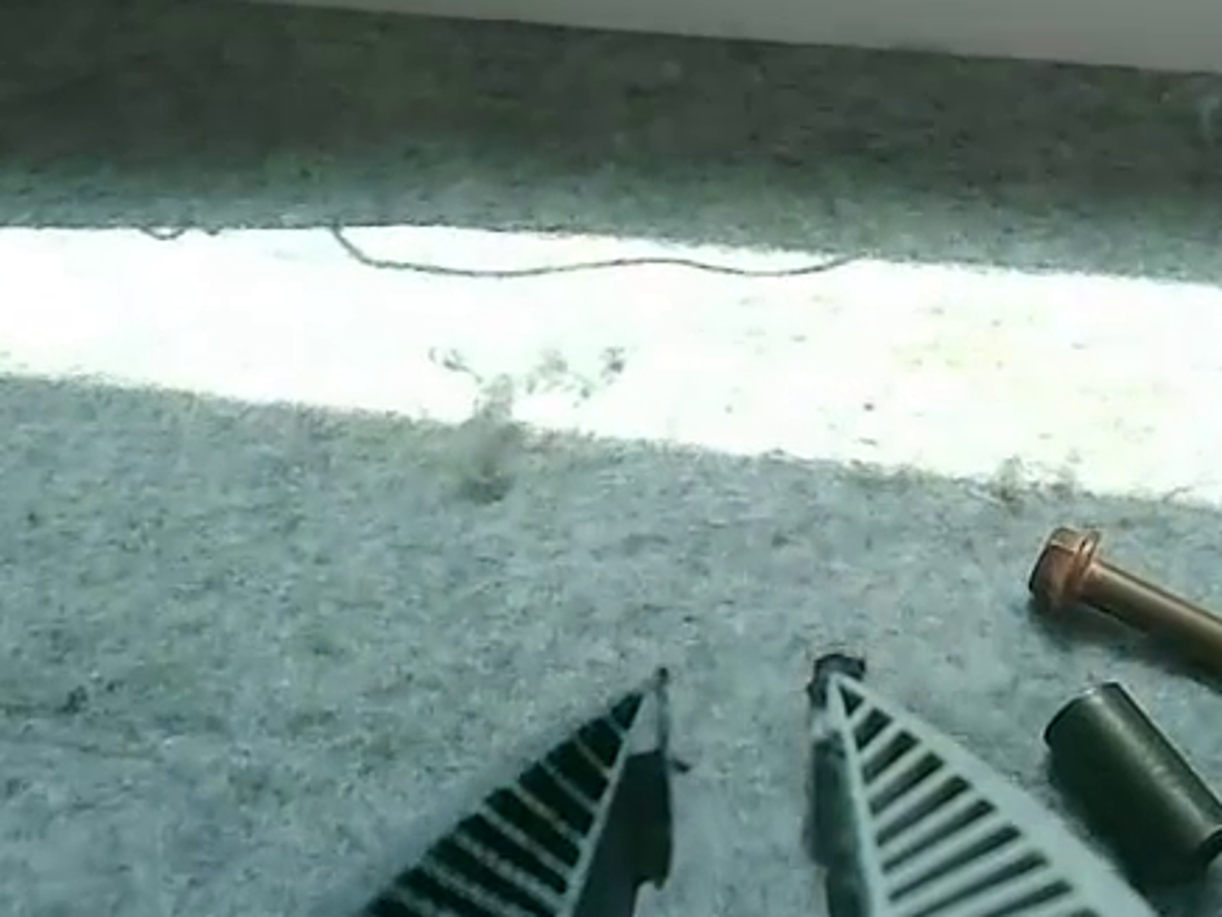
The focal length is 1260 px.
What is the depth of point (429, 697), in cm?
25.1
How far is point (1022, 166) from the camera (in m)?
0.398
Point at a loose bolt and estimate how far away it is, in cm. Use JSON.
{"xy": [1212, 638], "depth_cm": 25.8}
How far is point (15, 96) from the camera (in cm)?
40.0
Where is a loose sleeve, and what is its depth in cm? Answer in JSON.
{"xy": [1142, 784], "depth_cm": 22.8}
